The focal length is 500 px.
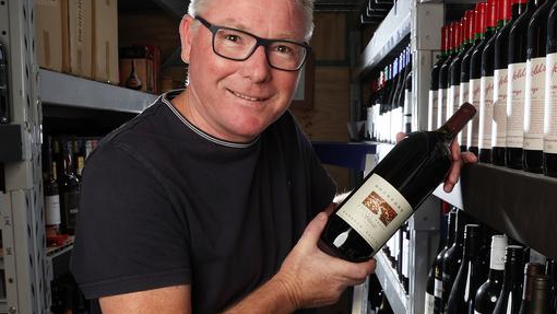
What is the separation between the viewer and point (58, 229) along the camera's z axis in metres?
1.98

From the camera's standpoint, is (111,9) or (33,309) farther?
(111,9)

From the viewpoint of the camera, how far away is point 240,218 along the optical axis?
1.07 metres

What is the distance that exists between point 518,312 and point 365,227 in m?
0.47

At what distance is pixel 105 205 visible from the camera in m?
0.88

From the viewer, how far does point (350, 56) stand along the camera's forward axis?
3585 mm

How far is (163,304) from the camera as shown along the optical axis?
0.86 metres

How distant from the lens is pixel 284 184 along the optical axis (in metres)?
1.22

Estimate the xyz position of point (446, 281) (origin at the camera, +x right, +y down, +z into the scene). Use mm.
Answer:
(467, 346, 1370)

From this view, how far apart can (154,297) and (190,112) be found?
1.37 feet

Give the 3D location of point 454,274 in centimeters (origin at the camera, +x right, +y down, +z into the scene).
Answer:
(50, 33, 139)

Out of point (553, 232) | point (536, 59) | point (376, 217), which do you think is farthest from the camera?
point (376, 217)

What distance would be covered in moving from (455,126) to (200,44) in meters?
0.54

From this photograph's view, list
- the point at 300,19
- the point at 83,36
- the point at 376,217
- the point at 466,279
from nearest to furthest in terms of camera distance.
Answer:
the point at 376,217, the point at 300,19, the point at 466,279, the point at 83,36

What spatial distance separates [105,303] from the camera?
2.86ft

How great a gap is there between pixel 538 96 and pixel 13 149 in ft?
4.25

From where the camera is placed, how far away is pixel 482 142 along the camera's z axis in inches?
36.4

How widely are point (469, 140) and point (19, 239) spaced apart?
1.26m

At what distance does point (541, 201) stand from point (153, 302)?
625 millimetres

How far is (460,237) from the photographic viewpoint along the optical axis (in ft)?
4.56

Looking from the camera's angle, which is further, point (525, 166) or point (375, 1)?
point (375, 1)

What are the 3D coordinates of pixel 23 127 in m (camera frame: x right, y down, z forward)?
(-0.72, -0.08, 1.43)

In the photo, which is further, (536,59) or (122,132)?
(122,132)
